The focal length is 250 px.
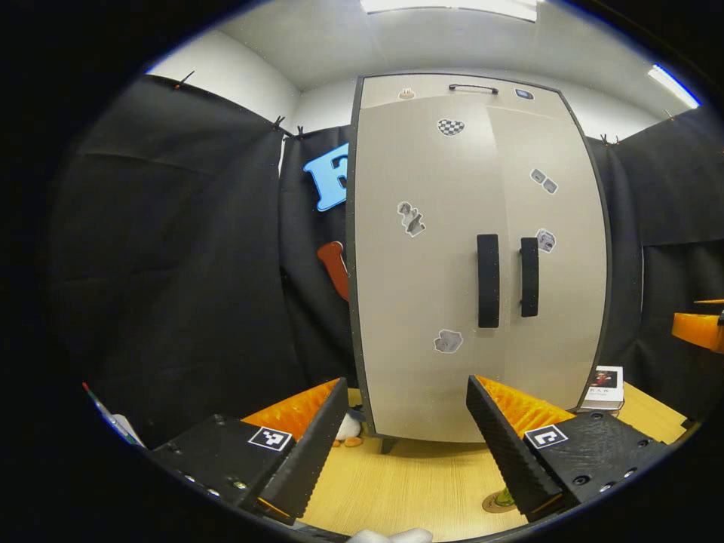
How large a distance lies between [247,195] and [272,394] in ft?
3.065

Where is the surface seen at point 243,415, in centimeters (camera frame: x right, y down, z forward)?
(-51.3, 63.7, 72.5)

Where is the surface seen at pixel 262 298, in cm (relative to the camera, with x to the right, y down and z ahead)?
(-41.4, 12.0, 92.7)

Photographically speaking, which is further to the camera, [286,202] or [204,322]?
[286,202]

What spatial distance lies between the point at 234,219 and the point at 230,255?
0.508 ft

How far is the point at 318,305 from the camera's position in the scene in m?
1.063

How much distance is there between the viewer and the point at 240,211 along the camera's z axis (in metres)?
0.852

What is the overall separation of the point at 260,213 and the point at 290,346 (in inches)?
26.40

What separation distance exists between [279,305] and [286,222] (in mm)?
425

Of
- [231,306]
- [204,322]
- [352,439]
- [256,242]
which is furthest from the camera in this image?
[256,242]

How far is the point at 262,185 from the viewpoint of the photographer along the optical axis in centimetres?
95.2

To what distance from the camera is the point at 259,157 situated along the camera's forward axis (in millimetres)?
913

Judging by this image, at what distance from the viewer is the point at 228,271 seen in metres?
0.796

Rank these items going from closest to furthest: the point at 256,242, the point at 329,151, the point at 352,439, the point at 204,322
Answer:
1. the point at 352,439
2. the point at 204,322
3. the point at 256,242
4. the point at 329,151

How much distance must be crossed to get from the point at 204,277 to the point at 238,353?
0.337m

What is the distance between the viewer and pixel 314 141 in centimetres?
107.9

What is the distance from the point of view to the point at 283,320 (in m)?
1.009

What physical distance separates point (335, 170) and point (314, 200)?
19.1 cm

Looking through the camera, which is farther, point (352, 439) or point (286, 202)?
point (286, 202)

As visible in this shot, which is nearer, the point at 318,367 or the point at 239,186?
the point at 239,186

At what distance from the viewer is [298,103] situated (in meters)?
1.503

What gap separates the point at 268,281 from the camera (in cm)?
96.8

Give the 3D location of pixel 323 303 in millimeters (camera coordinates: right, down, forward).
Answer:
(-173, 161, 1062)
